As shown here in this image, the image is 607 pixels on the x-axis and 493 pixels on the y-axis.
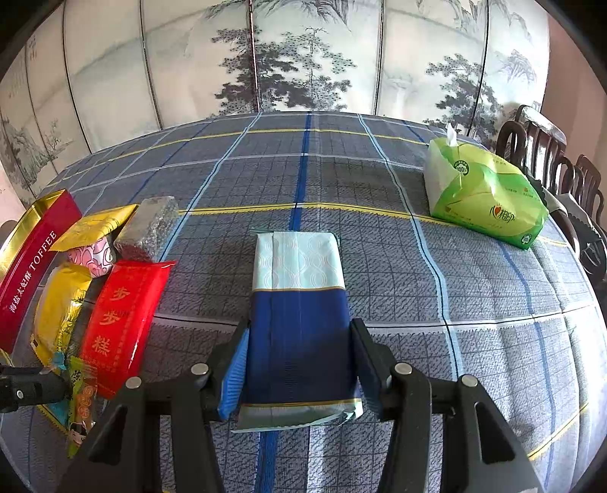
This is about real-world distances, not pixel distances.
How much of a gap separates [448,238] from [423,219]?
0.096 ft

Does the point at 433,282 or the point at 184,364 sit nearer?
the point at 184,364

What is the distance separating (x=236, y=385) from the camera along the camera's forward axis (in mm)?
81

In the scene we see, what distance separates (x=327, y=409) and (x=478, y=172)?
215 mm

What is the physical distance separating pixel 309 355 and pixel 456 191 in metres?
0.177

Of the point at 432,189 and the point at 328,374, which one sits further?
the point at 432,189

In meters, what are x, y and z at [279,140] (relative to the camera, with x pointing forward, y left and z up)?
(0.303, 0.028, 0.175)

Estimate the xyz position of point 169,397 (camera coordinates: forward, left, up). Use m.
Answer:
(0.063, 0.045, -0.047)

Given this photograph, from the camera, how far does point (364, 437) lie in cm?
8.5

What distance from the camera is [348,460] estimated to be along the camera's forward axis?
78mm

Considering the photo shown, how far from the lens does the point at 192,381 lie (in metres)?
0.067

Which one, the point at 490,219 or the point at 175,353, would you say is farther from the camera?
the point at 490,219

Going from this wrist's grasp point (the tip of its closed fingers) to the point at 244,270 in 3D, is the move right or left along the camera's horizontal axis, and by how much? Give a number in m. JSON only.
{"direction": "left", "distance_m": 0.038}

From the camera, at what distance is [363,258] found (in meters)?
0.159

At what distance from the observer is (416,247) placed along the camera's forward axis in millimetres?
166

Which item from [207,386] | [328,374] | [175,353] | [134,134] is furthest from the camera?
[134,134]

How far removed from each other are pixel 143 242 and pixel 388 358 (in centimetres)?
16.9

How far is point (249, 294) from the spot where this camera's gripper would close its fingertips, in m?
0.038

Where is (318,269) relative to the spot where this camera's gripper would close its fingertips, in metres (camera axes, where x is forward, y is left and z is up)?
(0.002, -0.010, 0.032)

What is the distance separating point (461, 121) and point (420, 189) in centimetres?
100.2

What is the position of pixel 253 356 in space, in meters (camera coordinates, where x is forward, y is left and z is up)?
(0.099, 0.020, -0.043)

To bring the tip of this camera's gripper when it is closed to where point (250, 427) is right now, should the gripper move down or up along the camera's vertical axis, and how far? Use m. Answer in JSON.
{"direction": "down", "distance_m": 0.036}

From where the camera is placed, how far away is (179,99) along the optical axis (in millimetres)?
727

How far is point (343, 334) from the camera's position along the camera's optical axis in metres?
0.106

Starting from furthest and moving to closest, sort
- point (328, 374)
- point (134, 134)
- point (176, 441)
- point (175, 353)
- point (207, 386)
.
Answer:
point (134, 134), point (175, 353), point (328, 374), point (207, 386), point (176, 441)

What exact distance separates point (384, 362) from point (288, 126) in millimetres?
389

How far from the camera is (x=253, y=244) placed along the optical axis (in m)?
0.171
